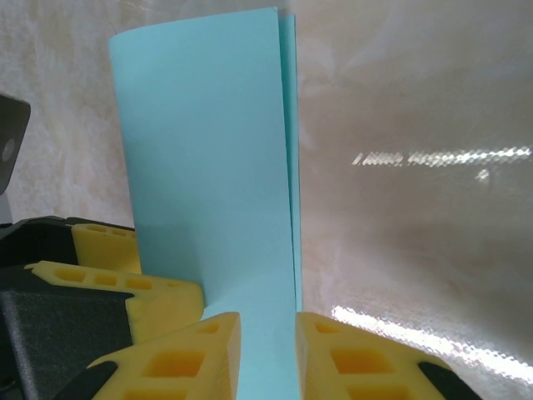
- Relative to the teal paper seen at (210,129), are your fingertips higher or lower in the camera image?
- lower
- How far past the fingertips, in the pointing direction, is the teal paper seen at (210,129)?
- approximately 5.5 centimetres
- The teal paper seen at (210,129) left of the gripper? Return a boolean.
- true
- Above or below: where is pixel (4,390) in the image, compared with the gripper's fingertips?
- below
